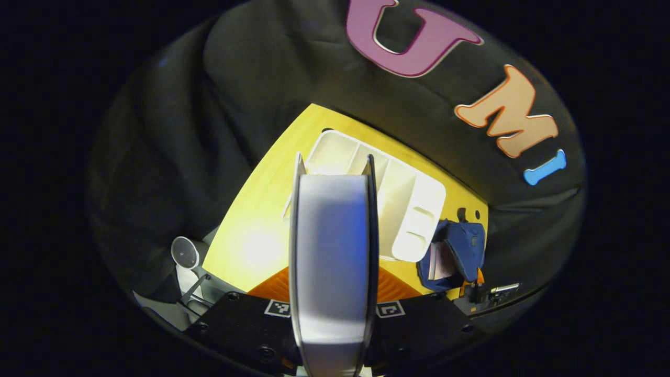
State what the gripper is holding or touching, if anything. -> It seems to be holding a large pale, spool-like object with dark rims, though the contact itself is hard to see.
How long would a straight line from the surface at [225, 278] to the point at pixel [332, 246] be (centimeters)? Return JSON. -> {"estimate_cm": 48.4}
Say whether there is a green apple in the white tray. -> No, there isn't.
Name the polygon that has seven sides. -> A heptagon
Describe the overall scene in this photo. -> A wide fisheye view shows a yellow table with a white compartmented tray and a dark blue bag on it. Black fabric hangs around the table, with large colored letters, including a purple U and an orange M, on it. A large pale object with dark edges fills the middle foreground.
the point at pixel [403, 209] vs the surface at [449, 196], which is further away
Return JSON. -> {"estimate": "surface at [449, 196]"}
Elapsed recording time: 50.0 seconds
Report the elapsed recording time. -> 50.0 seconds
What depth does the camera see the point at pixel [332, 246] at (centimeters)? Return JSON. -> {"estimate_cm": 7.5}
